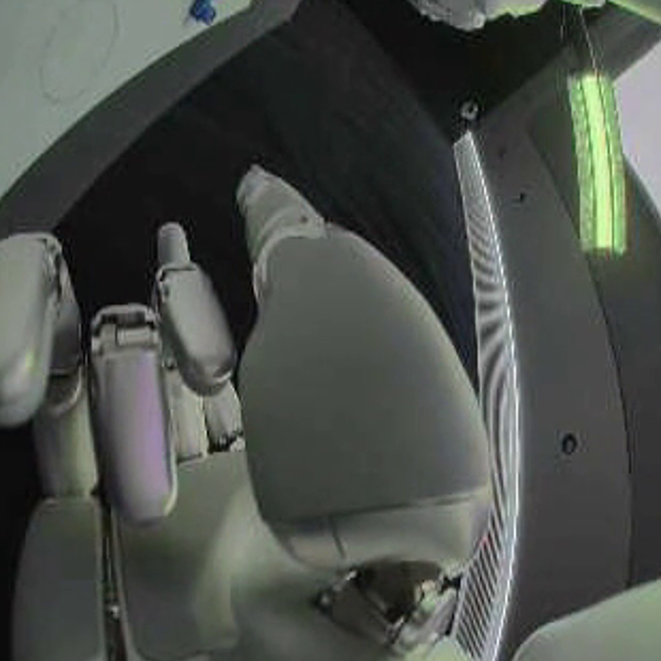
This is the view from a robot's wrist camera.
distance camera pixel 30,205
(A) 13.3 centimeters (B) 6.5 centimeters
(A)
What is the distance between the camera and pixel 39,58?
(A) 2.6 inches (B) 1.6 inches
(A)
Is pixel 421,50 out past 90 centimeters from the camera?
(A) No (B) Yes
(B)
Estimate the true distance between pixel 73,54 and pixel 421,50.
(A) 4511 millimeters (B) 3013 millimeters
(B)
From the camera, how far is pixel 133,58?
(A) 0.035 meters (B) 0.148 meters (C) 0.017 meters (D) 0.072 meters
(B)
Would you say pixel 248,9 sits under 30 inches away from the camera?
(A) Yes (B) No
(A)
